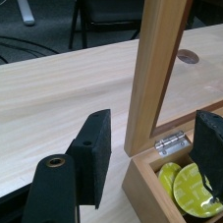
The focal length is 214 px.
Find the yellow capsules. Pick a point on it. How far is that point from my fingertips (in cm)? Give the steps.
Where the fingertips would meet: pixel (154, 129), depth ≈ 11.2 cm
Yellow capsules: pixel (193, 191), depth ≈ 20.2 cm
Ahead = object depth − fingertip depth = 20.2 − 11.2 = 9.0 cm
Right of the fingertips ≈ 4.5 cm
Down from the fingertips ≈ 6.5 cm
Distance = √(ahead² + right² + down²) = √(9.0² + 4.5² + 6.5²) = 12.0 cm
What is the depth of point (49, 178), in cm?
6.2
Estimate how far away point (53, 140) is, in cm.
27.8
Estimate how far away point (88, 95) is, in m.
0.336
